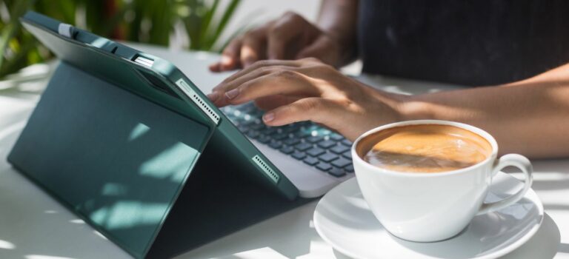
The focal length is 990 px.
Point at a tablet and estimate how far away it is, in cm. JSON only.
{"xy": [147, 85], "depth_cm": 73.1}
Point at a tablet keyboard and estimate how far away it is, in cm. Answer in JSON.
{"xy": [295, 139], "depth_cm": 87.7}
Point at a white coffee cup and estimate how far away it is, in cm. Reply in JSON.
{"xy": [433, 191], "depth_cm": 66.4}
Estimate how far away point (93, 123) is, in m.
0.809
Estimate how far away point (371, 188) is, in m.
0.689
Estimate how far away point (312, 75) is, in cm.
86.2
